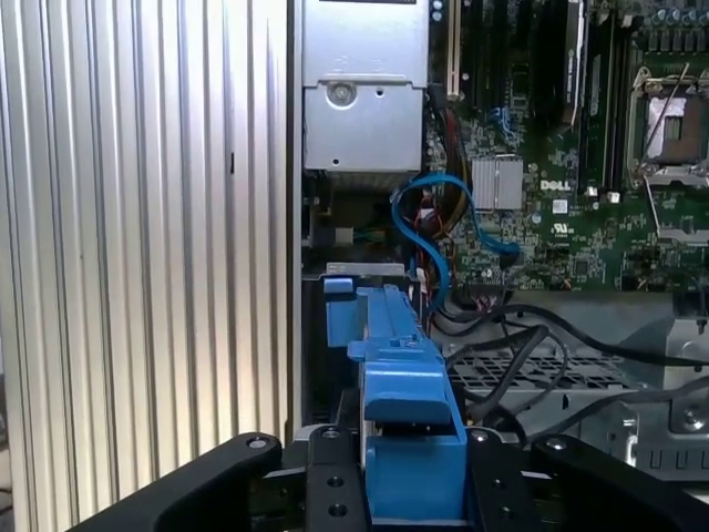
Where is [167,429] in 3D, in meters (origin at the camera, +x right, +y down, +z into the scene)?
(-0.175, 0.148, 0.410)

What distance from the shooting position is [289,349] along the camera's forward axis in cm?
23.8

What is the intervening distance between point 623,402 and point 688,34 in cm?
32.3

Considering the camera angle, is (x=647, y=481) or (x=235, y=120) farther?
(x=235, y=120)

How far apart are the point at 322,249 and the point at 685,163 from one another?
1.106 feet

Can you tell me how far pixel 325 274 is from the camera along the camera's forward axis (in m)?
0.250

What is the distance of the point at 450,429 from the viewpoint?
0.347 ft

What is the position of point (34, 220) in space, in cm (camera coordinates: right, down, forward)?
(-28.9, -4.7, 39.2)

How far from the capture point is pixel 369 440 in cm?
9.9

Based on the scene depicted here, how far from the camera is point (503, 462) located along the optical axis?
99 millimetres

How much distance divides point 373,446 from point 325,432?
20mm

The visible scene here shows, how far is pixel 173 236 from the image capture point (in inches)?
15.66

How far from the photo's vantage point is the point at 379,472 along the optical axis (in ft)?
0.322

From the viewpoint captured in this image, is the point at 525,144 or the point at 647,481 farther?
the point at 525,144

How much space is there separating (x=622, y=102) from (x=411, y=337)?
1.138ft

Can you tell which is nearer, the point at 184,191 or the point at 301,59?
the point at 301,59

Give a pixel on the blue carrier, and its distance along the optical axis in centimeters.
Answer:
(401, 377), 10.6 centimeters

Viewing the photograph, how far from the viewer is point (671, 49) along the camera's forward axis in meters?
0.370
